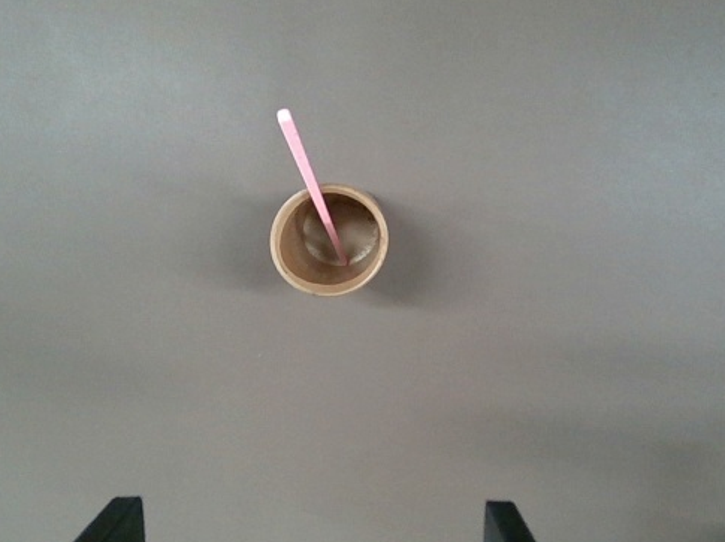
Could you estimate how much farther the spot at pixel (x=565, y=181) is from the camera than the chopstick located at (x=311, y=184)?
(A) 106.8 centimetres
(B) 13.0 centimetres
(C) 53.0 centimetres
(D) 26.3 centimetres
Answer:
B
Please tell me the depth of the spot at pixel (x=555, y=148) as seen from the camera.
(A) 229.0 centimetres
(B) 108.6 centimetres
(C) 51.5 centimetres
(D) 483.0 centimetres
Answer:
C
In three-dimensional space, how far apart are the spot at pixel (x=118, y=88) and the chopstick located at (x=311, y=184)?
(A) 13.4 centimetres
(B) 91.9 centimetres
(C) 25.5 centimetres
(D) 48.4 centimetres
Answer:
C
